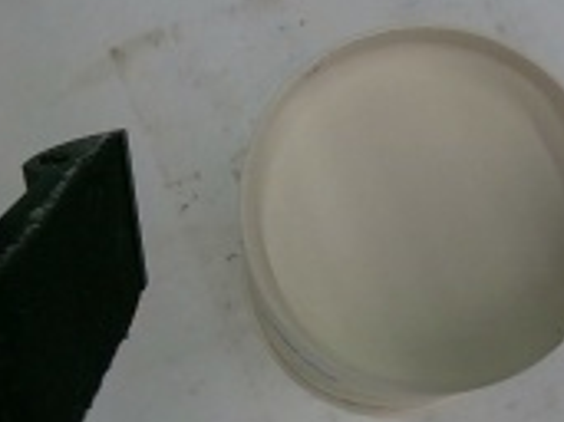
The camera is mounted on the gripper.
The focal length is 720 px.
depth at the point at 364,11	11.9 in
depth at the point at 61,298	3.4 in
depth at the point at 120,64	12.0 in
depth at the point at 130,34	12.1 in
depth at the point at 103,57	12.0 in
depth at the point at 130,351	11.0 in
